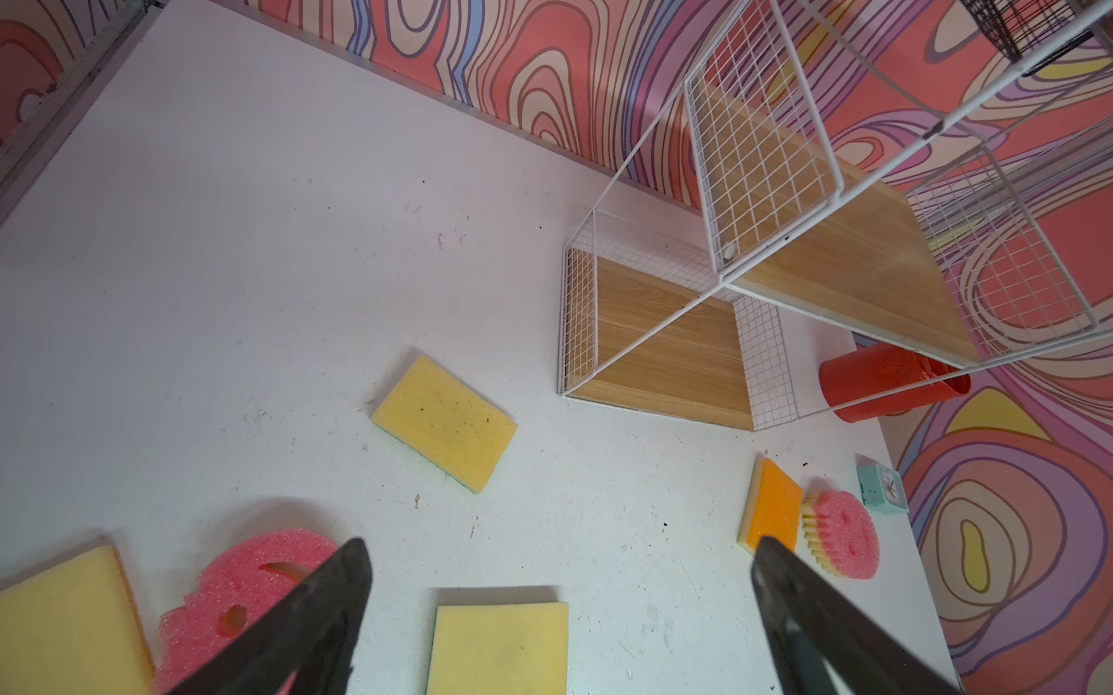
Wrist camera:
I'm curious how long the yellow-side-up rectangular sponge @ x=435, y=413 is. In millimeters, please.
Approx. 113 millimetres

For this image, determine the depth of the yellow sponge @ x=500, y=647. In millimeters, please.
Approx. 310 millimetres

Estimate the true distance between the yellow sponge @ x=500, y=647 and the yellow-side-up rectangular sponge @ x=435, y=413. In millimeters, please.
Approx. 185 millimetres

